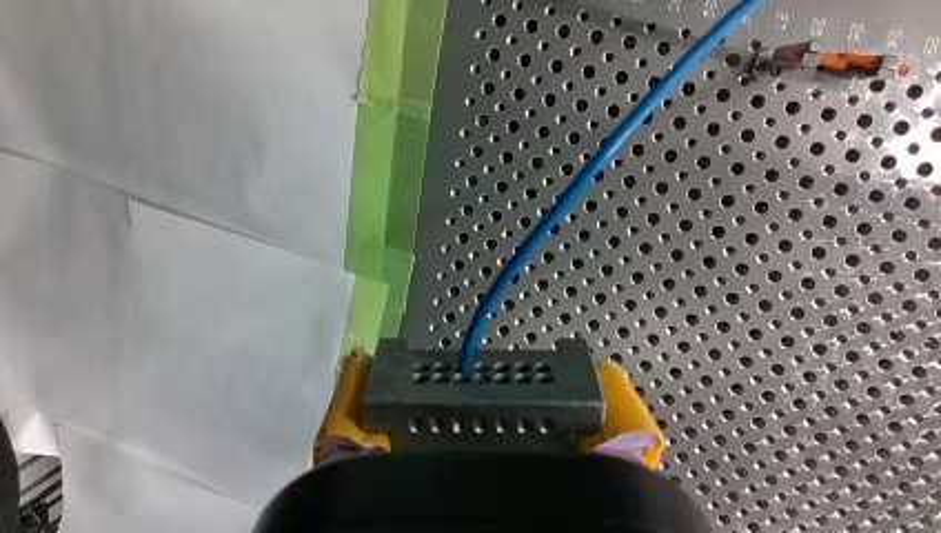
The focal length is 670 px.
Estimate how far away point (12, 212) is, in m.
0.550
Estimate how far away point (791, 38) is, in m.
0.381
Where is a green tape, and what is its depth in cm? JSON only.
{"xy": [396, 203], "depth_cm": 46.2}
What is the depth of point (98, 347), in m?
0.579
